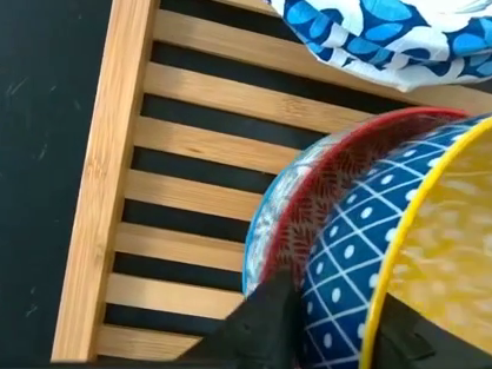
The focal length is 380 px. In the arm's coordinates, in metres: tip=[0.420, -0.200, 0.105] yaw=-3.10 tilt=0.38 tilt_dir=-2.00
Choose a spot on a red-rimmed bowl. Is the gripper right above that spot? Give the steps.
Red-rimmed bowl: pixel (304, 224)
Going straight down, the gripper lands at: (266, 248)
Error right in the picture ~ -0.001 m
Error up in the picture ~ 0.016 m
Picture right, in the arm's axes = (cos(yaw), sin(yaw)) = (cos(-3.10), sin(-3.10)) = (-0.999, -0.042)
Picture up, in the arm's axes = (-sin(yaw), cos(yaw)) = (0.042, -0.999)
Move = error right * picture right + error up * picture up = -0.001 * (-0.999, -0.042) + 0.016 * (0.042, -0.999) = (0.002, -0.016) m
Target = tip + move = (0.420, -0.200) + (0.002, -0.016) = (0.422, -0.216) m
Length of the move = sqrt(0.002**2 + (-0.016)**2) = 0.016 m
Lined up (within 0.02 m)? 0.016 < 0.02, so yes
